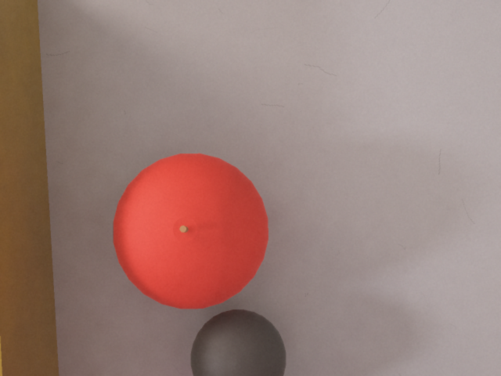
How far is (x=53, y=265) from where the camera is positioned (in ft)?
1.10

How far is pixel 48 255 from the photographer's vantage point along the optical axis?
0.33 meters

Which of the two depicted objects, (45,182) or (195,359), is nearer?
(195,359)

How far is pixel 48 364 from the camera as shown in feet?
1.03

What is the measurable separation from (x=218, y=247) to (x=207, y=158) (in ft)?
0.14

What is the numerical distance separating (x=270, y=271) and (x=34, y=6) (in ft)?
0.57

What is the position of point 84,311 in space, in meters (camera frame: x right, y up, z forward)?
(-0.080, -0.059, 0.333)

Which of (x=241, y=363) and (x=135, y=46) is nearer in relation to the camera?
(x=241, y=363)

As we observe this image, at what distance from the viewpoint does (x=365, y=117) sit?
0.34m

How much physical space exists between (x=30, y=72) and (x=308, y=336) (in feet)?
0.59

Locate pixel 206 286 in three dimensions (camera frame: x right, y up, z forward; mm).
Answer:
(-18, -40, 280)

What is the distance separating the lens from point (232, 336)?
0.963 feet

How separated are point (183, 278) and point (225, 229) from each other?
2.6cm

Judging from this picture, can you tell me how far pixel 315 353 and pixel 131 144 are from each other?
0.14 meters

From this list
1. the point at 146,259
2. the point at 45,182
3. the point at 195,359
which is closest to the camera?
the point at 146,259

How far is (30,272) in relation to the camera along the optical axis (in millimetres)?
299

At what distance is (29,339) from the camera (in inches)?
11.45

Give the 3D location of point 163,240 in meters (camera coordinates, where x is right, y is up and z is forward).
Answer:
(-0.035, -0.021, 0.274)

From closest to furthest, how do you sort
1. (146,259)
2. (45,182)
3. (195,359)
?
(146,259)
(195,359)
(45,182)

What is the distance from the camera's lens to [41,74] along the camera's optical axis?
0.34m

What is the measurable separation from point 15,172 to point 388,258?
17.6 cm

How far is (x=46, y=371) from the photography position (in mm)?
311

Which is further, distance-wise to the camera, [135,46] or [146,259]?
[135,46]
